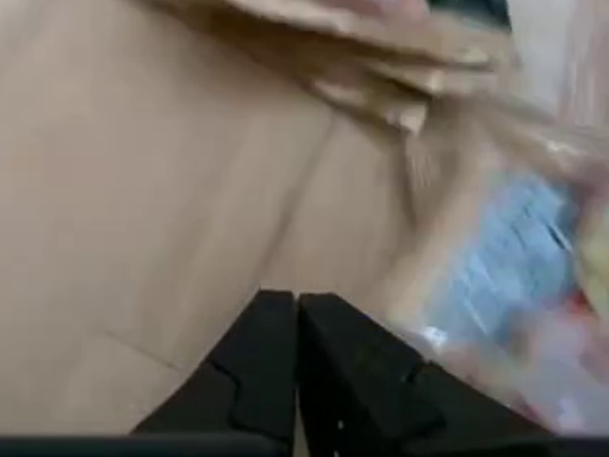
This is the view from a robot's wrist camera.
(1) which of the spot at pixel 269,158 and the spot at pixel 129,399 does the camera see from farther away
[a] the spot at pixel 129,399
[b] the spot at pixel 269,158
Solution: [b]
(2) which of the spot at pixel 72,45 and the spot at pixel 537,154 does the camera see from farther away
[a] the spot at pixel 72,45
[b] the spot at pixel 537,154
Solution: [b]
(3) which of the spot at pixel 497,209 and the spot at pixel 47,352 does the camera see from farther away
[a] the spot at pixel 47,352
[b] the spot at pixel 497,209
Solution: [b]
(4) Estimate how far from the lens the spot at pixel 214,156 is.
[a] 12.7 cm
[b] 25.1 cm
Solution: [a]
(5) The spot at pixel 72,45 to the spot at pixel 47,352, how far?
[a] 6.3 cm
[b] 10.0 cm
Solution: [a]
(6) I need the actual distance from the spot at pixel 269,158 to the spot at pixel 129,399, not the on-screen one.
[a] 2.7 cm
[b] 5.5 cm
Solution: [b]
